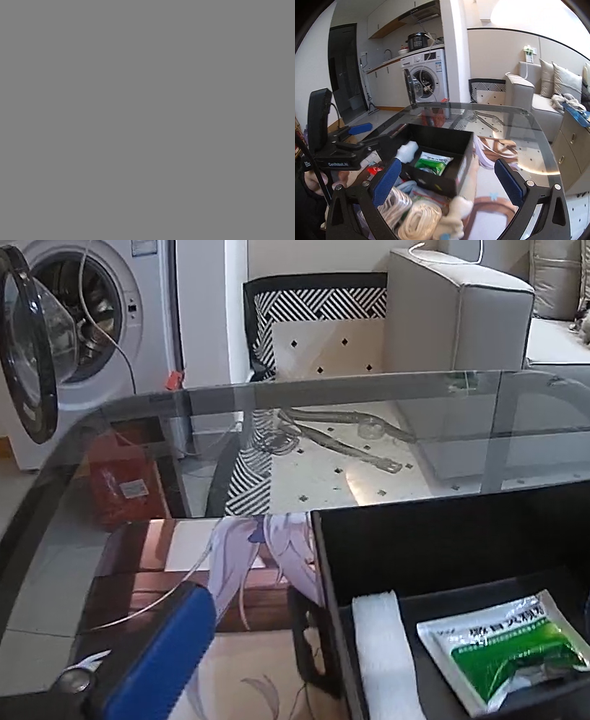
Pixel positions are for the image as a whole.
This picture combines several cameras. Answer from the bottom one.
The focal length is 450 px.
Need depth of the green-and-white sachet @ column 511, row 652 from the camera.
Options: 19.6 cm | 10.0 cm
19.6 cm
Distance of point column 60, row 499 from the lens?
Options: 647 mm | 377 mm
377 mm
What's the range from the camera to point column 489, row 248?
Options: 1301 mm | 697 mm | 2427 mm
1301 mm
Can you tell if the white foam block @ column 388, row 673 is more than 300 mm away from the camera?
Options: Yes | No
No
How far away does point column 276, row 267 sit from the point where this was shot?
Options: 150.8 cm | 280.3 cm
150.8 cm
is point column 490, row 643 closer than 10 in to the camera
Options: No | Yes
Yes
